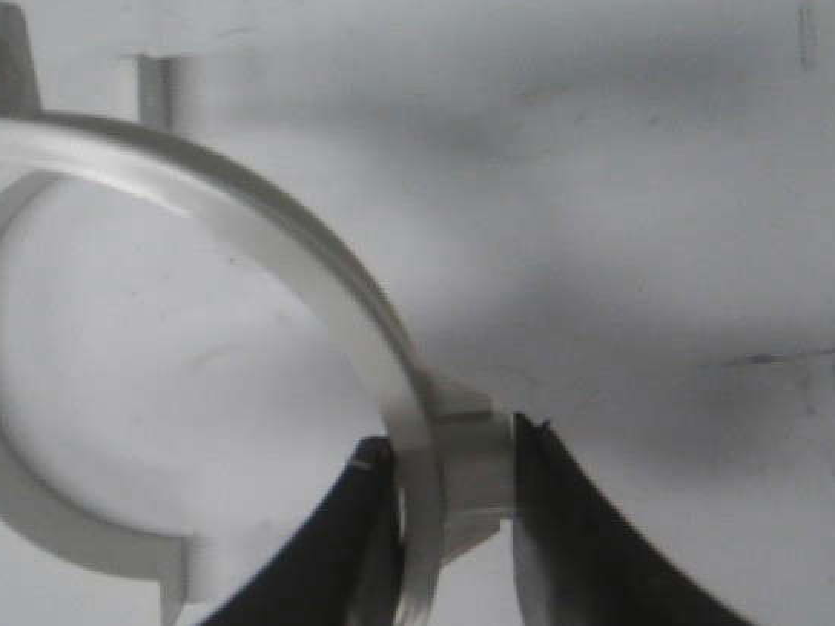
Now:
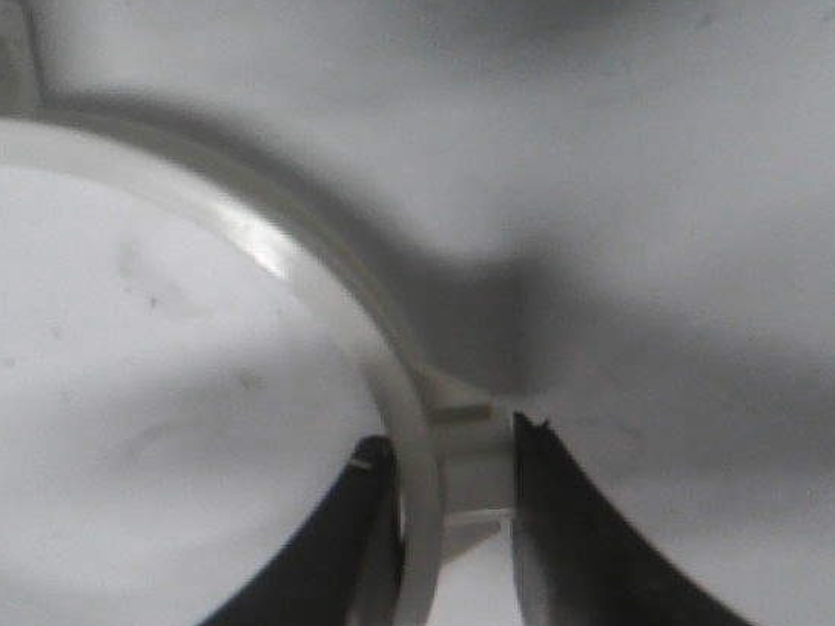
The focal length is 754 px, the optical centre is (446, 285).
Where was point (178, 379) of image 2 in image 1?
[238, 315]
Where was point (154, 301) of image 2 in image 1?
[230, 261]
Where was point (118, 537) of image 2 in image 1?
[182, 425]
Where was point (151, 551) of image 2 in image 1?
[202, 438]
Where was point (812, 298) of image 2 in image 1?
[654, 295]
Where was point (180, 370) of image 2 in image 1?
[240, 309]
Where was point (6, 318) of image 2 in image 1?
[135, 264]
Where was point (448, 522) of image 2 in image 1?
moved
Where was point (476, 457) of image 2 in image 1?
moved
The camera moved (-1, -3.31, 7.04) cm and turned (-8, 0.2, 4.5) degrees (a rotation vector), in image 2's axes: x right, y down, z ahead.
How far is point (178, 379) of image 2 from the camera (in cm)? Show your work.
In image 1: (238, 315)
Lens distortion: small
Without the rotation = (238, 315) rotated by (8, -0.2, -4.5) degrees = (233, 226)
Parallax in y = 226 - 379 = -153 px
Pixels from centre = 226 - 285 = -59 px
Depth = (focal length * move down - pixels from centre * move ahead) / parallax = (754 * (-3.31) - (-59) * 7.04) / (-153) = (-2495.74 - (-415.36)) / (-153) = -2080.38 / (-153) = 13.6 cm
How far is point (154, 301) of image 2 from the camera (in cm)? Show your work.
In image 1: (230, 261)
Lens distortion: small
Without the rotation = (230, 261) rotated by (8, -0.2, -4.5) degrees = (219, 172)
Parallax in y = 172 - 301 = -129 px
Pixels from centre = 172 - 285 = -113 px
Depth = (focal length * move down - pixels from centre * move ahead) / parallax = (754 * (-3.31) - (-113) * 7.04) / (-129) = (-2495.74 - (-795.52)) / (-129) = -1700.22 / (-129) = 13.2 cm
